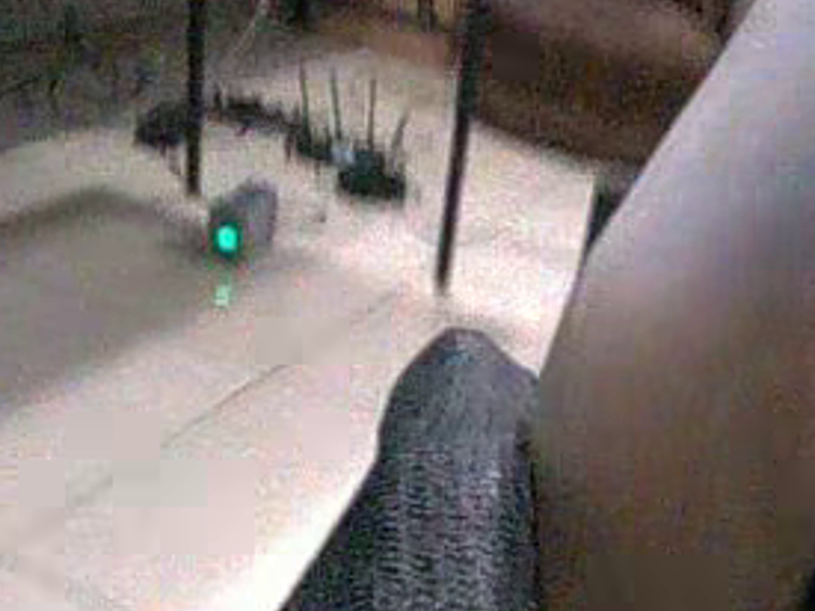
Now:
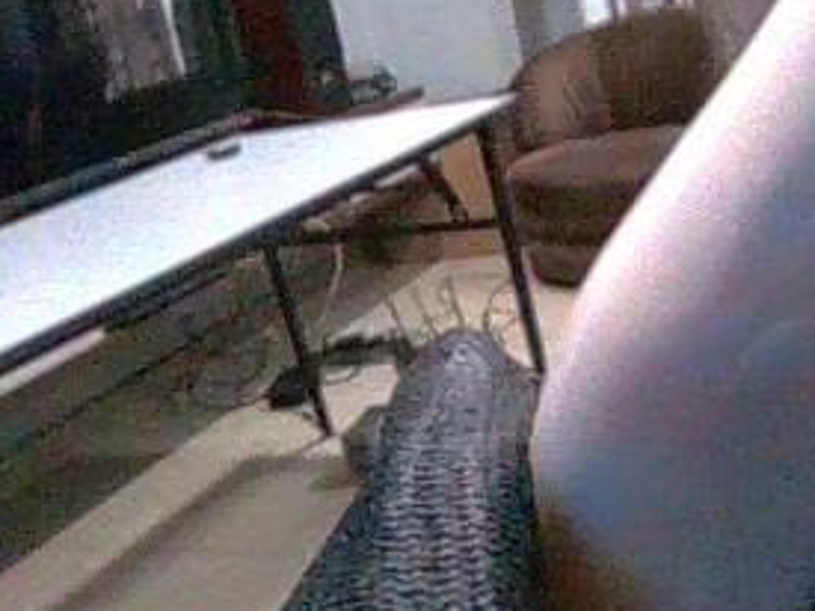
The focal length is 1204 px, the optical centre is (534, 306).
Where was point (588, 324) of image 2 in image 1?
moved
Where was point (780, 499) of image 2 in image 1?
moved
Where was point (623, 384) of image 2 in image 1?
moved
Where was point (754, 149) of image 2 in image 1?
moved
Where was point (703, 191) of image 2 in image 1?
moved
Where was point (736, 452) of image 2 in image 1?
moved
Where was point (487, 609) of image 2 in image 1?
on the gripper
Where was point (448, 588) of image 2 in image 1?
on the gripper
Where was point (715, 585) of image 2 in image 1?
moved
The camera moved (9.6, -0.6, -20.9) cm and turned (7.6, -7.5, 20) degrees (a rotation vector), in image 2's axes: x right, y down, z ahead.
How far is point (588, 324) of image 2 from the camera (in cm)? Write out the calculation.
Match in image 1: it moved, so can't triangulate
Depth by eye ~ 7.3 cm
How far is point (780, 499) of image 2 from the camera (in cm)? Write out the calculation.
Match in image 1: it moved, so can't triangulate
Depth by eye ~ 6.7 cm
